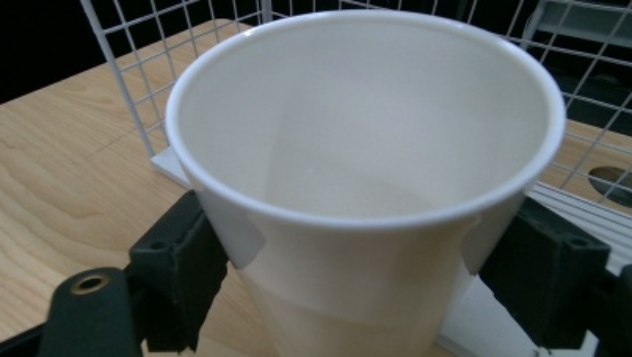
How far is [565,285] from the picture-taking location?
65mm

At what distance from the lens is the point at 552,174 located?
0.284 metres

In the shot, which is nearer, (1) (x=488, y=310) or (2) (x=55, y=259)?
(1) (x=488, y=310)

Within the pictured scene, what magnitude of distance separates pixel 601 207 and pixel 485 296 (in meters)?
0.127

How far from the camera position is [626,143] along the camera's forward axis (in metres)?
0.319

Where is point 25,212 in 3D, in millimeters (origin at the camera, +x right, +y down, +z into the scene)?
(-215, 25, 252)

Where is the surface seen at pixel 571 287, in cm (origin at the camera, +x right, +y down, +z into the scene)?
(5.0, 2.1, 6.5)

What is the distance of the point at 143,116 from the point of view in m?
0.338

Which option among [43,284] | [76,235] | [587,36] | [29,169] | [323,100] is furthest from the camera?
[587,36]

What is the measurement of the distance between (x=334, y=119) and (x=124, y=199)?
0.725ft

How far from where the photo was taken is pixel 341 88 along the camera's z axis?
3.87 inches

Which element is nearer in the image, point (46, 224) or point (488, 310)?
point (488, 310)

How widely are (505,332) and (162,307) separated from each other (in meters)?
0.179

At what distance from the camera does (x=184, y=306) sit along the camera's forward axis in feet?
0.222

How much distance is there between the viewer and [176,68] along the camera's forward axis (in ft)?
1.342

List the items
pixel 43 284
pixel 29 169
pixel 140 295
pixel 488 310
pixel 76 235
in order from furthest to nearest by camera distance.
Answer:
pixel 29 169, pixel 76 235, pixel 43 284, pixel 488 310, pixel 140 295

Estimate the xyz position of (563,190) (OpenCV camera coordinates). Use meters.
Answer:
(0.200, 0.009, 0.273)

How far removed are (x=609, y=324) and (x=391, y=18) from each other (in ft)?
0.261

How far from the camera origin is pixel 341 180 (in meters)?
0.118

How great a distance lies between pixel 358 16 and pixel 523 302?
0.079m

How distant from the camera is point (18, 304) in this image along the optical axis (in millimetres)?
203

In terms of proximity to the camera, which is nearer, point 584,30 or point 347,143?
point 347,143

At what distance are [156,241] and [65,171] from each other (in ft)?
0.920
